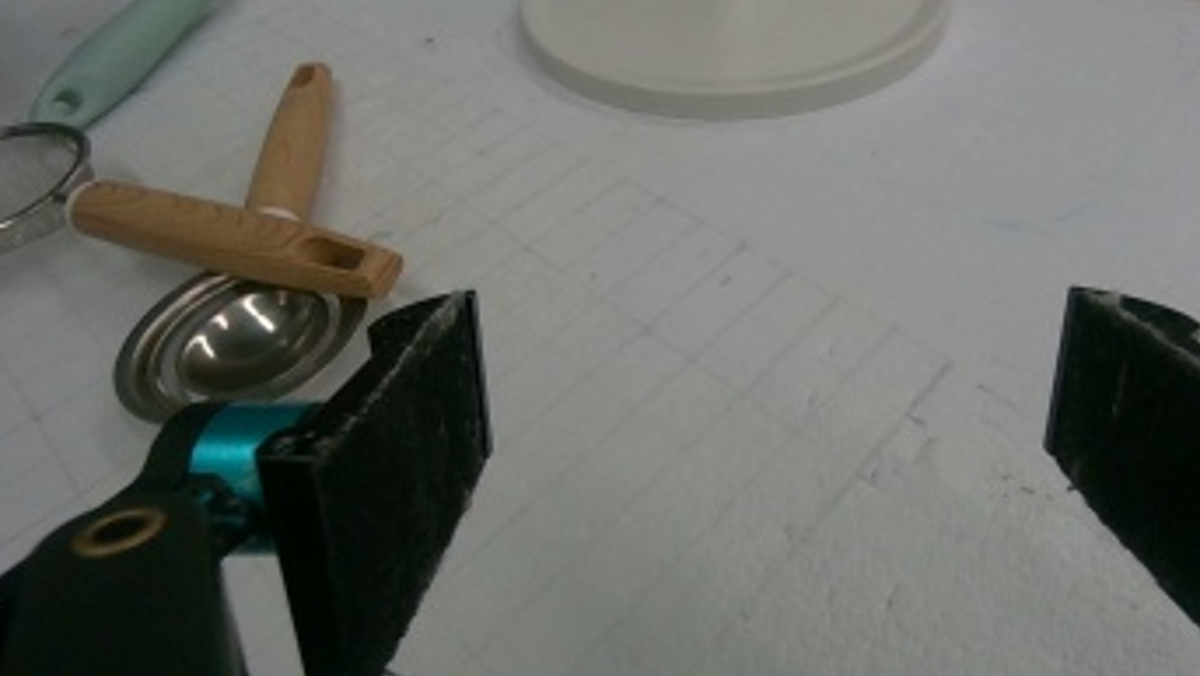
Between the wooden handle seen at (260,246) and the whisk handle seen at (113,57), the one that comes first in depth is the wooden handle.
The wooden handle seen at (260,246) has a width of 20 millimetres.
